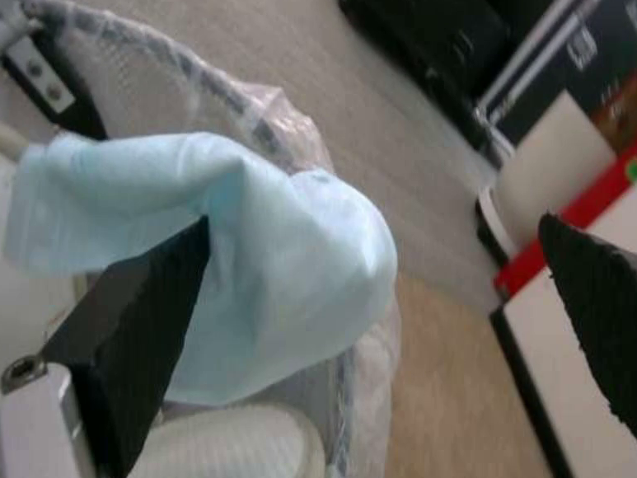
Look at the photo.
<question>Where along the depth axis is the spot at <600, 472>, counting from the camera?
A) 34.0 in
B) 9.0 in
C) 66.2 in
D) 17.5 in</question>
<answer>A)</answer>
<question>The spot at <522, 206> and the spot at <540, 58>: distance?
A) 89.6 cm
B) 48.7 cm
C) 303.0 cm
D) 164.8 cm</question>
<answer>A)</answer>
